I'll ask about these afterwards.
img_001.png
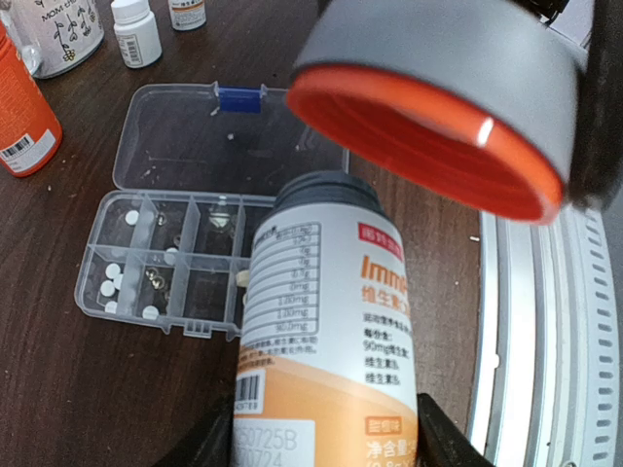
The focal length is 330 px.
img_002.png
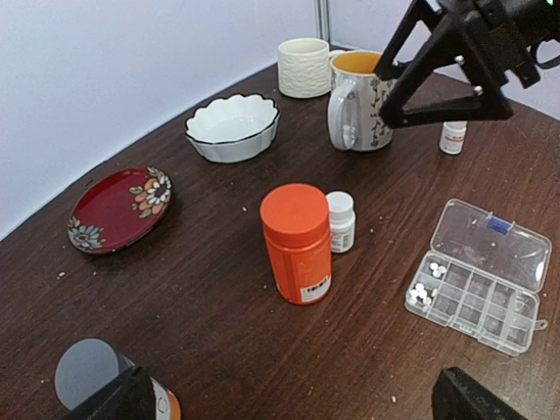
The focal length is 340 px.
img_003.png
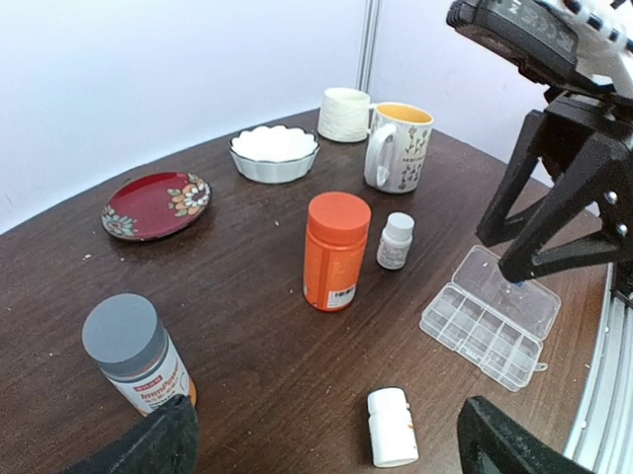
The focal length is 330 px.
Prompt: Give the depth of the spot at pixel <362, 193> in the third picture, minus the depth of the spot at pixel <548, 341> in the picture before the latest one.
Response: 252 mm

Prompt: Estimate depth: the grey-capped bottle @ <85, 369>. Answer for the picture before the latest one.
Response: 177 mm

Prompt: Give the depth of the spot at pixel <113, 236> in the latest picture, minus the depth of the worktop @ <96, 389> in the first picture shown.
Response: 256 mm

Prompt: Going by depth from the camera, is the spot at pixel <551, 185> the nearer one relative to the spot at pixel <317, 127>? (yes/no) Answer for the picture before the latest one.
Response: Yes

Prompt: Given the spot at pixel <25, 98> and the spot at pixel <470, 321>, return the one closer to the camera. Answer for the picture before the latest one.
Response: The spot at pixel <470, 321>

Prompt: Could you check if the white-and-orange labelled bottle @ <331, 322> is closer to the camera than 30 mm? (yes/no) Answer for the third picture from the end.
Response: No

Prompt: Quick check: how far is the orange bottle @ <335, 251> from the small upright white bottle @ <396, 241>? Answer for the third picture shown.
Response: 104 mm

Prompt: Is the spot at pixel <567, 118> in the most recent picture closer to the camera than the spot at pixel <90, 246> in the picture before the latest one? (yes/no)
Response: Yes

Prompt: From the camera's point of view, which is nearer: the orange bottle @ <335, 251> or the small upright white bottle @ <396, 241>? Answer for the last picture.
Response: The orange bottle

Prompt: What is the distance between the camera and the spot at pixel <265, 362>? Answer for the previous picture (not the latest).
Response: 279 mm

